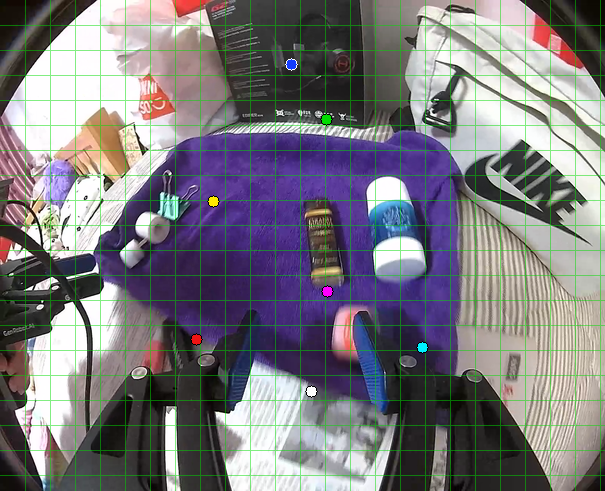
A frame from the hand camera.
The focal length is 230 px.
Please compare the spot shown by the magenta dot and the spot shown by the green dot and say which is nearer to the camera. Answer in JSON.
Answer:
{"estimate": "spot shown by the magenta dot"}
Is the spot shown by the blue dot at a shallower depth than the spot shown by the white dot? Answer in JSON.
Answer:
{"estimate": false}
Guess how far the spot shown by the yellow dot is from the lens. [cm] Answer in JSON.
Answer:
{"estimate_cm": 23.5}
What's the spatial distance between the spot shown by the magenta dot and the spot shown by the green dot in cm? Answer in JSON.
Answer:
{"estimate_cm": 25.7}
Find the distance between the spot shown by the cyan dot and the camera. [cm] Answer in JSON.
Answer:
{"estimate_cm": 12.0}
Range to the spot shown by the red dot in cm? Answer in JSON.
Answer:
{"estimate_cm": 16.1}
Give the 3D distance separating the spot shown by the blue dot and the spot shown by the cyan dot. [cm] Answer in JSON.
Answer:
{"estimate_cm": 33.7}
